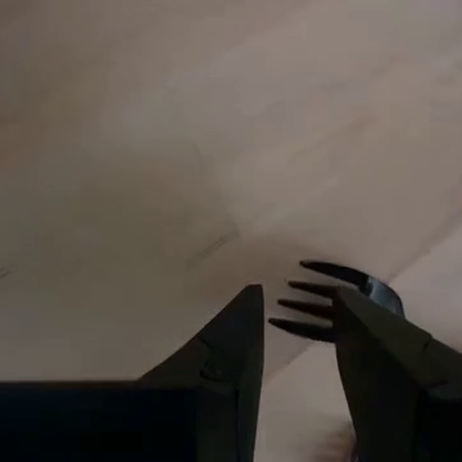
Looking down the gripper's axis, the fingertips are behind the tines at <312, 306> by 0.9 in.
